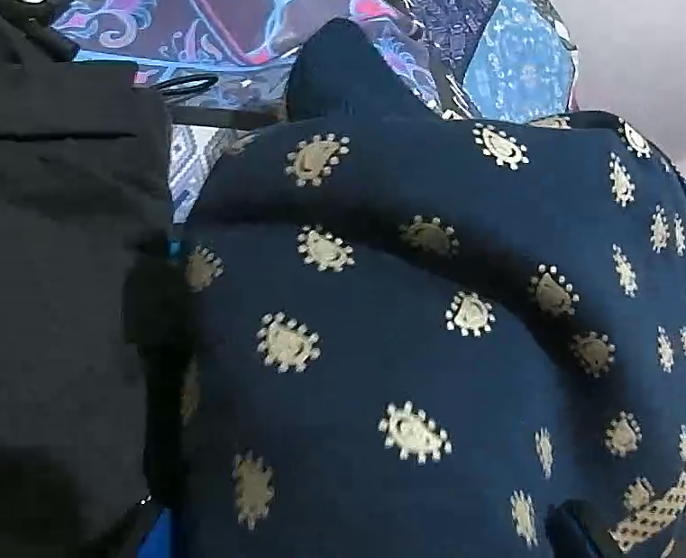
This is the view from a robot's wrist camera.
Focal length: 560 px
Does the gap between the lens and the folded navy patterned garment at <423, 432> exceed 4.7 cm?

yep

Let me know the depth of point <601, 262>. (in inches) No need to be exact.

4 in

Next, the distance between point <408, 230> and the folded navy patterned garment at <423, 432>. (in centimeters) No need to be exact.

4 cm

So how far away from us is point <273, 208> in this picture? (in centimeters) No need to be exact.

11 cm

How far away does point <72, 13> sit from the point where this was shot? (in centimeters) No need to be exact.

20 cm

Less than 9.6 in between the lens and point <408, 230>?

yep

